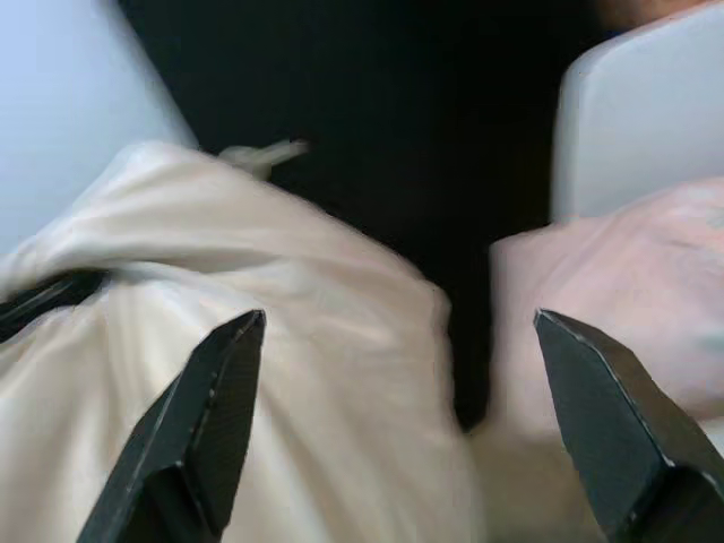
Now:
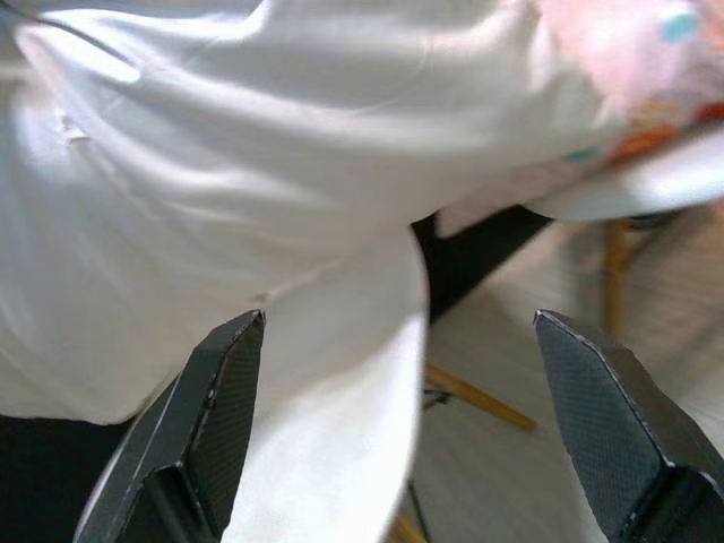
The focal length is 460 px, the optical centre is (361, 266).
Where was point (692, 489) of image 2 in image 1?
on the gripper
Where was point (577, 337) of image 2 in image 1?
on the gripper
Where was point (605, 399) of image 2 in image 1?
on the gripper
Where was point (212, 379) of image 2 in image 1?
on the gripper
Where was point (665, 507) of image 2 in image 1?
on the gripper
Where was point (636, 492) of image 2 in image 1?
on the gripper
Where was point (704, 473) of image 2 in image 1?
on the gripper
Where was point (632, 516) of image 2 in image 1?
on the gripper
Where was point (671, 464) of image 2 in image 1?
on the gripper
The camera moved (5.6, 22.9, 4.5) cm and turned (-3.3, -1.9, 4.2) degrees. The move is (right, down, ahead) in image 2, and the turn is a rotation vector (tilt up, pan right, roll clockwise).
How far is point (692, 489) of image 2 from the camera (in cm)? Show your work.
Same point in image 1: it moves with the camera, so can't triangulate
Estimated depth ~ 6.5 cm
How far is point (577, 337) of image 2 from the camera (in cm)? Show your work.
Same point in image 1: it moves with the camera, so can't triangulate
Estimated depth ~ 9.3 cm
